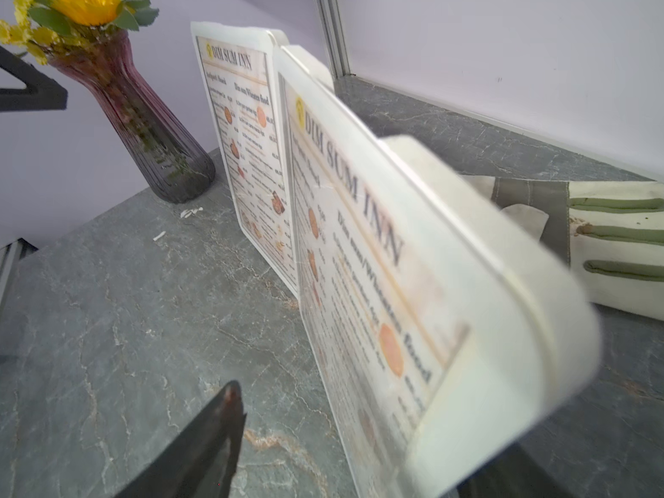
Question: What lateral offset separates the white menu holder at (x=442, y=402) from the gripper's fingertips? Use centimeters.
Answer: right: 2.1 cm

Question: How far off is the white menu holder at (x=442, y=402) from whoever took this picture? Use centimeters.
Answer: 6.0 cm

